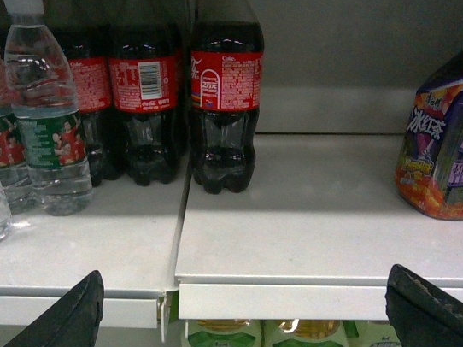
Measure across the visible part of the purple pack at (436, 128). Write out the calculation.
Actual size ≈ 15.2 cm
Opposite edges: (436, 71), (436, 218)
Apparent size = 218 - 71 = 147 px
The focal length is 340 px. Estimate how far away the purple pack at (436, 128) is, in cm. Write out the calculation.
Depth = focal length · actual size / apparent size = 340 · 15.2 / 147 = 35.2 cm
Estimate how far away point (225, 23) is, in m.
0.345
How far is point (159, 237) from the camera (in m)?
0.359
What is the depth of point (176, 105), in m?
0.414
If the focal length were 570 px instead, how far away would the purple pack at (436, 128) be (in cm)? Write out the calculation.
Depth = focal length · actual size / apparent size = 570 · 15.2 / 147 = 58.9 cm
